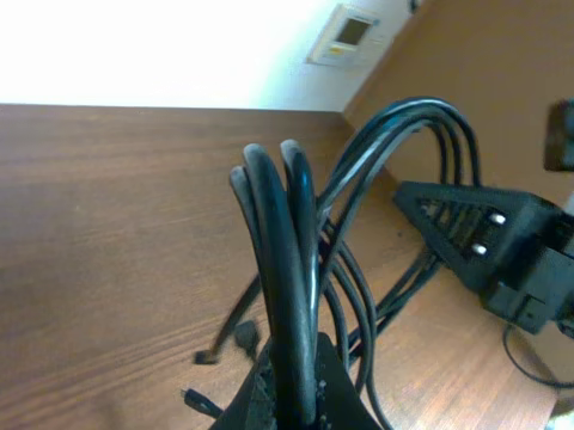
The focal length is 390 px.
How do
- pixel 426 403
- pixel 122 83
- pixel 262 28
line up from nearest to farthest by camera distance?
pixel 426 403 < pixel 122 83 < pixel 262 28

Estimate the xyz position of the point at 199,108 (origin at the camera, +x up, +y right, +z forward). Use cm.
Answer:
(20.4, -16.6, 74.9)

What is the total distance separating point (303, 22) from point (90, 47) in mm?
365

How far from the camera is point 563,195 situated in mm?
714

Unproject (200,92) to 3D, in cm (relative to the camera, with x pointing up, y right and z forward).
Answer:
(22.4, -15.8, 71.9)

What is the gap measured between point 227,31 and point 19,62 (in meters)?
0.30

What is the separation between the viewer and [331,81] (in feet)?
2.99

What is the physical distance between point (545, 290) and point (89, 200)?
1.662ft

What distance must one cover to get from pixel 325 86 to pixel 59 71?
1.814 feet

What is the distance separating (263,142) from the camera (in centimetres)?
77.9

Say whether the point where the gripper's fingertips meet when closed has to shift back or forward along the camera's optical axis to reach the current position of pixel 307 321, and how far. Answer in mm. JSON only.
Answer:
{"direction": "back", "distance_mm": 26}

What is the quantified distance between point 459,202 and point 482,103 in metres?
0.68

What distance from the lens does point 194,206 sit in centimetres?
59.1

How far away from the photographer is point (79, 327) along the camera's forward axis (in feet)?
1.35

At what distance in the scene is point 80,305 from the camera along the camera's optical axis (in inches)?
16.78

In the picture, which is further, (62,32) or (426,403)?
(426,403)

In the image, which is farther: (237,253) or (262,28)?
(262,28)

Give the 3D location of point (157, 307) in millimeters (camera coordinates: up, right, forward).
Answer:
(-109, -152, 464)

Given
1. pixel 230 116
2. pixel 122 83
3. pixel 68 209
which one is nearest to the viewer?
pixel 68 209

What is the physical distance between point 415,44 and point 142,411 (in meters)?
0.89

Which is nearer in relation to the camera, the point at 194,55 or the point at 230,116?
the point at 194,55

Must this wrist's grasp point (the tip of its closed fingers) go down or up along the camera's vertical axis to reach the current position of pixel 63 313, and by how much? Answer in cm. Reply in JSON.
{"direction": "down", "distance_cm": 6.9}

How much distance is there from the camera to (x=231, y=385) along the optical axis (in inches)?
17.63

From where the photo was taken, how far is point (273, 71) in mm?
776

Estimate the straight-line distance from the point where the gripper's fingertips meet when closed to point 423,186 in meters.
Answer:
0.18

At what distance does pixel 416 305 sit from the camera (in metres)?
0.69

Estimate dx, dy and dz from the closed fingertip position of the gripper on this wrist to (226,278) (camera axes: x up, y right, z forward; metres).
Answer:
(-0.054, -0.086, 0.441)
